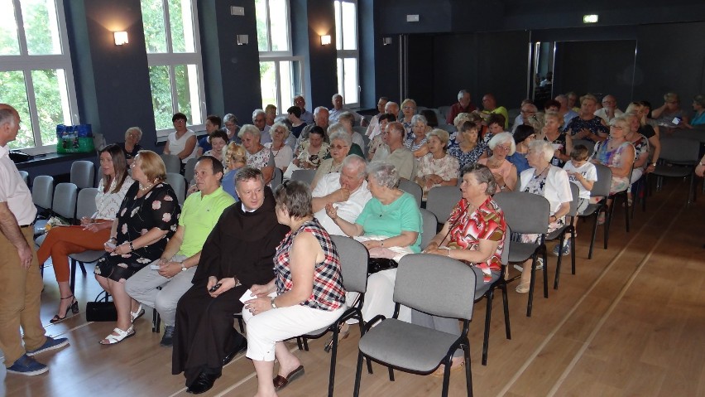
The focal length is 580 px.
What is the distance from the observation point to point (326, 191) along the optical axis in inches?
184

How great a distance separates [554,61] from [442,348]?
11.0m

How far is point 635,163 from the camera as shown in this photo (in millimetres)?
6816

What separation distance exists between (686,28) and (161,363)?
11.3 m

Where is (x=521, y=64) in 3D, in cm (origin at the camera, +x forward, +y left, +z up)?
(1279, -372, 294)

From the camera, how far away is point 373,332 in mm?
3164

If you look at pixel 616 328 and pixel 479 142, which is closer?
pixel 616 328

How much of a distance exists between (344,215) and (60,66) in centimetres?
589

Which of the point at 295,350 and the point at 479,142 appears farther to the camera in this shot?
the point at 479,142

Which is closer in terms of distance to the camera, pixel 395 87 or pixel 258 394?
pixel 258 394

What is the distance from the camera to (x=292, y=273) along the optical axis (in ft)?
10.2

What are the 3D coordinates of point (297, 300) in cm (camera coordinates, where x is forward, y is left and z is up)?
(315, 30, -55)

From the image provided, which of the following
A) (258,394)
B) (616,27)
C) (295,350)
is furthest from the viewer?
(616,27)

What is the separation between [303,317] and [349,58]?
1058 cm

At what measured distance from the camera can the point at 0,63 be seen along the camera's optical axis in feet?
24.9

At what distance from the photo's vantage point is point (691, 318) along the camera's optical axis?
4.38 m

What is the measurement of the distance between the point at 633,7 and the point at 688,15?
0.97 m

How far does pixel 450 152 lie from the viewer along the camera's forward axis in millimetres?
6328

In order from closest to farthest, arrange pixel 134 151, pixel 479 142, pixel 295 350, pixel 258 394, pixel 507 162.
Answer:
pixel 258 394 → pixel 295 350 → pixel 507 162 → pixel 479 142 → pixel 134 151

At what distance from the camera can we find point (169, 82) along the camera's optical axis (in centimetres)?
958

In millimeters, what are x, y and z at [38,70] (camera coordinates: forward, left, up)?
(8047, 4338, 1772)

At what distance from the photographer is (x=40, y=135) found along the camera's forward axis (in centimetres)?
818

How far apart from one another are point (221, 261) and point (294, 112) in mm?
5931
